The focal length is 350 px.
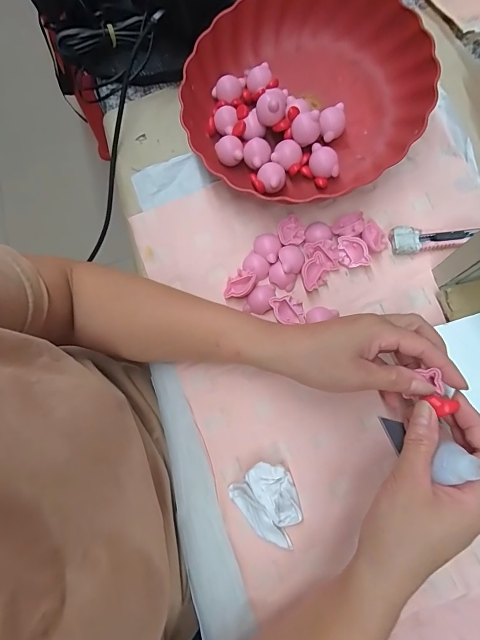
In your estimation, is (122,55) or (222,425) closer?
(222,425)

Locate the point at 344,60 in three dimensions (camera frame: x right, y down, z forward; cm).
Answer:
(12.0, -29.5, 39.6)

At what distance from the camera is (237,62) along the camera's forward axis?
1.296ft

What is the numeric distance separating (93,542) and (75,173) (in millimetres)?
1269

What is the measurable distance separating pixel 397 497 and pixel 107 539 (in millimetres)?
192

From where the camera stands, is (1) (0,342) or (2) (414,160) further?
(2) (414,160)

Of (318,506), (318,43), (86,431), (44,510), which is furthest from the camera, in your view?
(318,43)

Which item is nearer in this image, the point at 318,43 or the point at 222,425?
the point at 222,425

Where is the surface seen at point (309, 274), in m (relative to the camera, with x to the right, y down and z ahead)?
(0.068, -0.045, 0.342)

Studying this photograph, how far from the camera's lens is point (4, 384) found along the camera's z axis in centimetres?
20.8

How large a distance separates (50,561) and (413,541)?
215 mm

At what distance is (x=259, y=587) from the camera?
11.64 inches

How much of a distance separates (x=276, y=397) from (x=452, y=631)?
23.1 cm

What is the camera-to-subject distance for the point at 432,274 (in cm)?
34.4

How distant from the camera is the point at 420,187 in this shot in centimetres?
36.7

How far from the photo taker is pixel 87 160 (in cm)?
119.6

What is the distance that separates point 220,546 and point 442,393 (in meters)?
0.227

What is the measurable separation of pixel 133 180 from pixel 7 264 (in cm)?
18.6

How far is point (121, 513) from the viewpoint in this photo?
240mm

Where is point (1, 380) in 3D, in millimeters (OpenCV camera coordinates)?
(-136, 35, 209)

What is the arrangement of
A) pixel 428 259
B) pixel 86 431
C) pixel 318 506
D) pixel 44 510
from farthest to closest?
1. pixel 428 259
2. pixel 318 506
3. pixel 86 431
4. pixel 44 510

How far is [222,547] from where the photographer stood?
0.311m

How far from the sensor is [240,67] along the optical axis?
0.399m
